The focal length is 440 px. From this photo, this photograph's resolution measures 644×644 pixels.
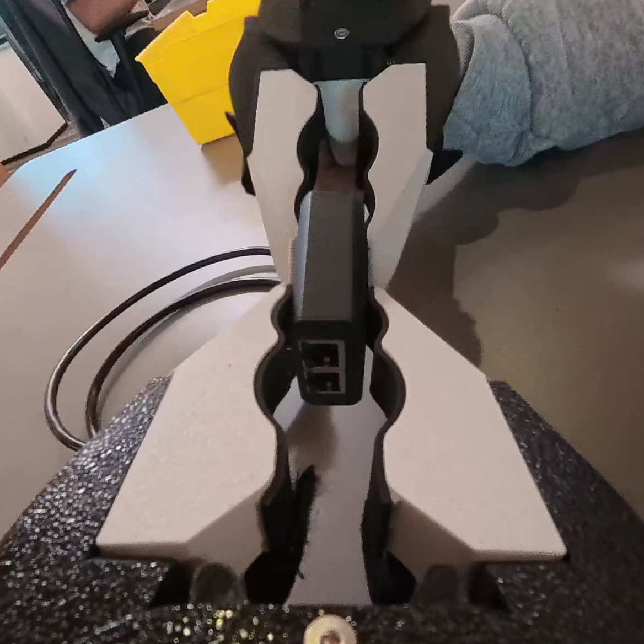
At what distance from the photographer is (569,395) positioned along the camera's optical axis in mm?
175

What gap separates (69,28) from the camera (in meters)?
1.754

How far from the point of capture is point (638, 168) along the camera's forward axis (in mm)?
253

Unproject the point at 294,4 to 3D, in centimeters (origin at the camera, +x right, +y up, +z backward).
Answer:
(-1.1, 13.5, -19.4)

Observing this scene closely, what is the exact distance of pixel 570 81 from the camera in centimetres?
24.9

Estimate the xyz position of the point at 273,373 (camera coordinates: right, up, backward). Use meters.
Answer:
(-0.011, -0.012, -0.102)

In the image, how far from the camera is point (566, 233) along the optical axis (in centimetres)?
23.8

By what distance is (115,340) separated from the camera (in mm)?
312

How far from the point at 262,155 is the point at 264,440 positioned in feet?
0.430

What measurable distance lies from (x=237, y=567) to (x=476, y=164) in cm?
31.0

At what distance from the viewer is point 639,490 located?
0.473ft

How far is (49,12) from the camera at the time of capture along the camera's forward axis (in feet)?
5.881

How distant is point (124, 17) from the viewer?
1.793m

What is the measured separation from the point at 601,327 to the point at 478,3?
7.65 inches

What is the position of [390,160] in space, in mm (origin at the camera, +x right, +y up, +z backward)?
(26, 61, -169)
